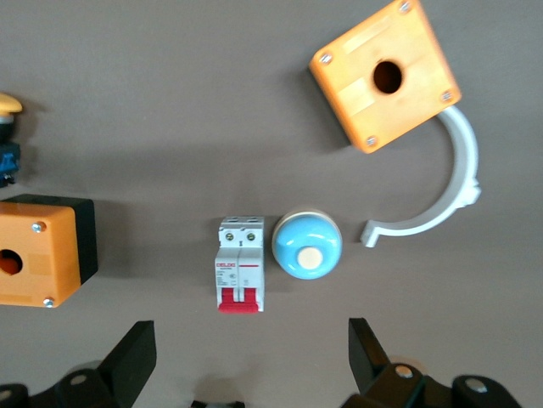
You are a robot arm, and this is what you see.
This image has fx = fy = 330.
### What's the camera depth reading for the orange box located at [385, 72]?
8.7 in

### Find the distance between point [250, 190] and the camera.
11.9 in

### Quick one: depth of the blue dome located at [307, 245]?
10.8 in

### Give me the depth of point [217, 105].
11.2 in

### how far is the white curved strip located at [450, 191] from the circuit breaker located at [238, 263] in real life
7.8 in

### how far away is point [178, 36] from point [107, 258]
8.6 in

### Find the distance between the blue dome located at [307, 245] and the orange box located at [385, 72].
5.6 in

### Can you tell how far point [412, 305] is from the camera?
13.0 in

